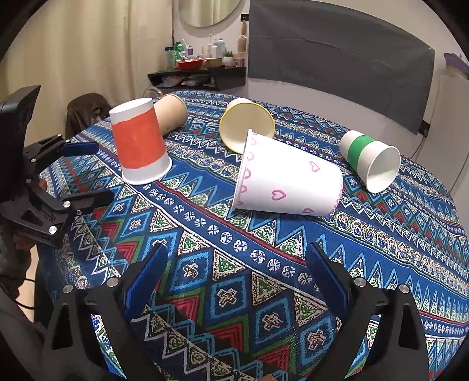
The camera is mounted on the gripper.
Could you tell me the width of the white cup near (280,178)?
55mm wide.
